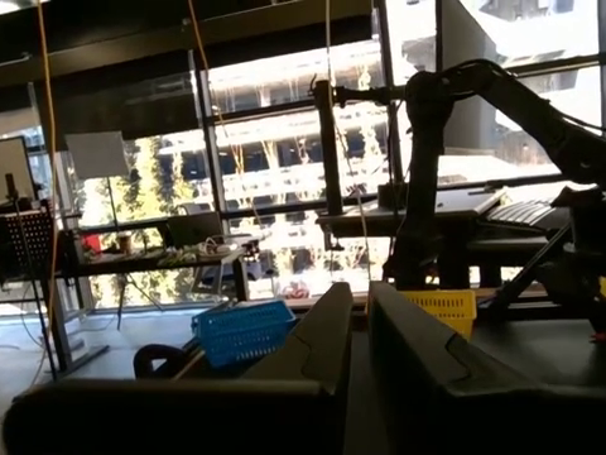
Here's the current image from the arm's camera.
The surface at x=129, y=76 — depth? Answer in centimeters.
336.9 cm
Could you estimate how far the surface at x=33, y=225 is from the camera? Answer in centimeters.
210.3 cm
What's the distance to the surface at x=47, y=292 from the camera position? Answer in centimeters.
249.6 cm
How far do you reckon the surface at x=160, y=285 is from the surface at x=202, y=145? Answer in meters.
1.270 m
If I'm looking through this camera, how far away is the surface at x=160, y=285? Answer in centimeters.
360.1 cm
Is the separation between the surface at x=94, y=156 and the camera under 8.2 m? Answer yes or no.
yes
